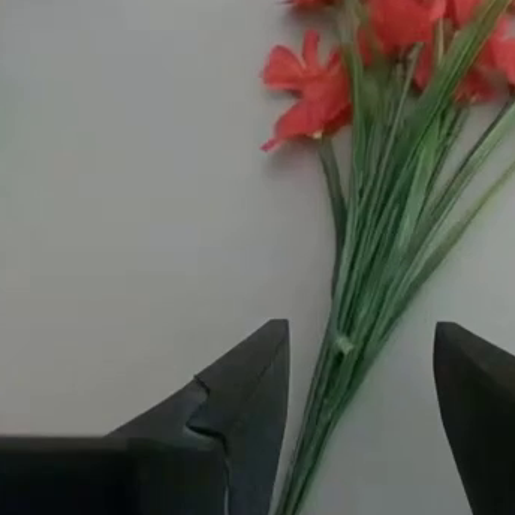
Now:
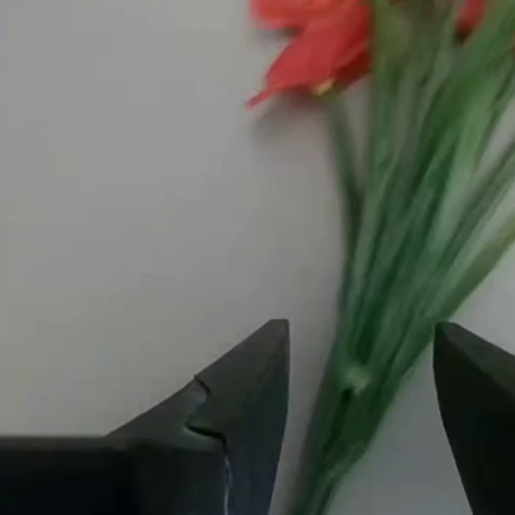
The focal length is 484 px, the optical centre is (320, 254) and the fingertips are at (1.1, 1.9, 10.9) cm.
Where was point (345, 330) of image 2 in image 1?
[335, 311]
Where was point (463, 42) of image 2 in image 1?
[417, 99]
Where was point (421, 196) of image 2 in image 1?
[388, 213]
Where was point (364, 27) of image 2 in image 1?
[345, 89]
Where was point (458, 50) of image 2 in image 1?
[414, 105]
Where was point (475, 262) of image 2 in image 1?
[428, 260]
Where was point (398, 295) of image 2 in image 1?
[373, 284]
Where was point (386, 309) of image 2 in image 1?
[365, 294]
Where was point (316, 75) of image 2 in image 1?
[312, 126]
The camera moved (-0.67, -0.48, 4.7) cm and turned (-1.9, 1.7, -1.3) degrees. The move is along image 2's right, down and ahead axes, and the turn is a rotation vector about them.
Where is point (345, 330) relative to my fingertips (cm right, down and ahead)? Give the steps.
Match in image 1: (335, 311)
Lens distortion: small
With the camera's turn undone = (335, 311) rotated by (1.9, -1.7, 1.3) degrees = (319, 295)
Shift in y = 295 − 330 = -35 px
Pixels from centre = 295 − 254 = 41 px
Depth = (focal length × move down − pixels from centre × move ahead) / shift = (484 × (-0.48) − 41 × 4.7) / (-35) = (-232.32 − 192.7) / (-35) = -425.02 / (-35) = 12.1 cm
Right of the camera = (x − centre x) × depth / focal length = (345 − 320) × 12.1 / 484 = 0.6 cm
Down from the camera = (y − centre y) × depth / focal length = (330 − 254) × 12.1 / 484 = 1.9 cm
From the fingertips = (right, down, depth) − fingertips = (0.6, 1.9, 12.1) − (1.1, 1.9, 10.9) = (-0.5, 0.0, 1.2) cm
Is that point where the fingertips would close? maybe
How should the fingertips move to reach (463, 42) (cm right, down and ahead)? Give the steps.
Match in image 1: (417, 99)
Lens distortion: small
With the camera's turn undone = (417, 99) rotated by (1.9, -1.7, 1.3) degrees = (407, 84)
Shift in x = 407 − 463 = -56 px
Pixels from centre = 407 − 320 = 87 px
Depth = (focal length × move right − pixels from centre × move ahead) / shift = (484 × (-0.67) − 87 × 4.7) / (-56) = (-324.28 − 408.9) / (-56) = -733.18 / (-56) = 13.1 cm
Right of the camera = (x − centre x) × depth / focal length = (463 − 320) × 13.1 / 484 = 3.9 cm
Down from the camera = (y − centre y) × depth / focal length = (42 − 254) × 13.1 / 484 = -5.7 cm
From the fingertips = (right, down, depth) − fingertips = (3.9, -5.7, 13.1) − (1.1, 1.9, 10.9) = (2.8, -7.6, 2.2) cm
Is that point where the fingertips would close? no
